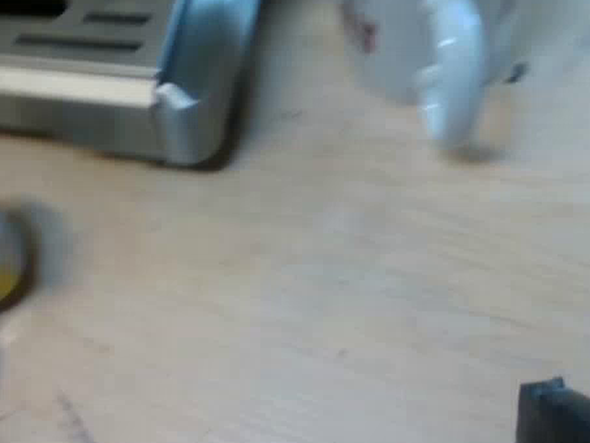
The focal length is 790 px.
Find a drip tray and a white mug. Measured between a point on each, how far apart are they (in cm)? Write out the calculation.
Drip tray: at (108, 56), depth ~ 37.6 cm
White mug: at (427, 26), depth ~ 33.8 cm
Difference across the image ~ 13.8 cm
Depth difference = 37.6 - 33.8 = 3.8 cm
Total distance = sqrt(difference across the image**2 + depth difference**2) = sqrt(13.8**2 + 3.8**2) = 14.3 cm
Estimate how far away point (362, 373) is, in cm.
34.9
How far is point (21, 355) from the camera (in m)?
0.39
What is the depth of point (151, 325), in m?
0.38
